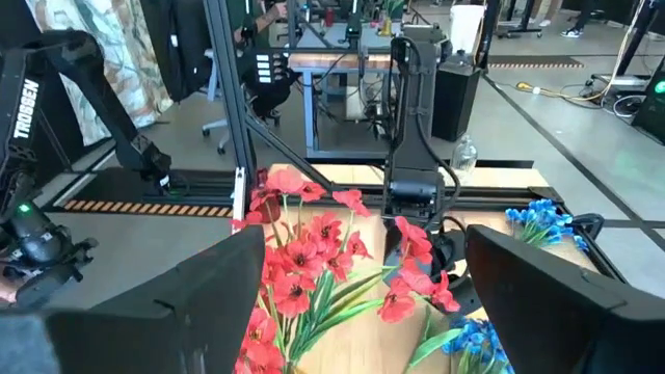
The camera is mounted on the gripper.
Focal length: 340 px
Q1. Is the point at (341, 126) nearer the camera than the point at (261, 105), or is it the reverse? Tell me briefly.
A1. The point at (261, 105), by the look of it.

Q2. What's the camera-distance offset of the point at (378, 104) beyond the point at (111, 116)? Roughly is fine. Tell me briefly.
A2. 2.3 meters farther.

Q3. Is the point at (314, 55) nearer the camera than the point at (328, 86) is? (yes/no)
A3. Yes

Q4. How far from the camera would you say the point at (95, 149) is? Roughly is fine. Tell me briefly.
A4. Somewhere near 2.8 meters.

